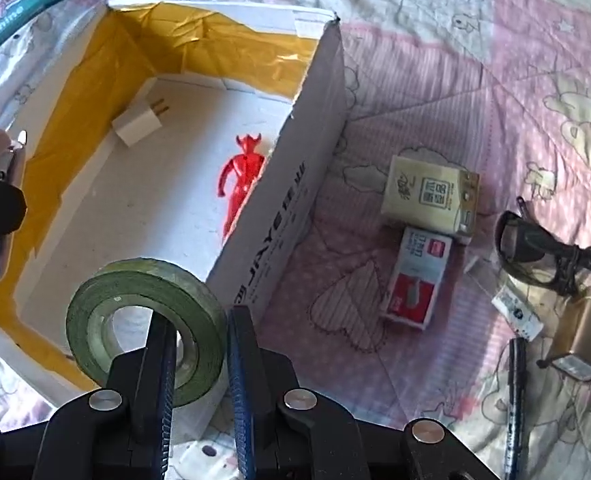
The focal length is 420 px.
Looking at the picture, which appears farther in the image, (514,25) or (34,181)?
(514,25)

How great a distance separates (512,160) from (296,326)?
0.236 m

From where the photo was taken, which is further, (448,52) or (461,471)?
(448,52)

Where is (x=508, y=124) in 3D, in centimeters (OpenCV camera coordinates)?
(20.6, -10.1, 35.1)

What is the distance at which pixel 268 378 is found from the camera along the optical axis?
91 millimetres

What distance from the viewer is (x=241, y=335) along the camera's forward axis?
4.12 inches

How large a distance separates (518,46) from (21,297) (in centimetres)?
57.4

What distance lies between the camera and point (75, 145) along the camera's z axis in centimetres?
35.2

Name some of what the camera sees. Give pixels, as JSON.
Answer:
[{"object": "tape", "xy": [147, 311]}]

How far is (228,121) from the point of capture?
39.1 cm

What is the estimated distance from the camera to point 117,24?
1.111ft

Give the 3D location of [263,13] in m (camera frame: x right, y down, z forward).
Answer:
(-0.018, -0.172, 0.288)

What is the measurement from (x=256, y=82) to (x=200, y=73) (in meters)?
0.063

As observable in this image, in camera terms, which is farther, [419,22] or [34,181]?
[419,22]

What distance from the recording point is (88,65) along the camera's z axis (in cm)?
33.0

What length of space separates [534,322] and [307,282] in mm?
186

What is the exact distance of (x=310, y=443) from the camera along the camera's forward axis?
0.238 ft

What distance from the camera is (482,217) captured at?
0.324 m
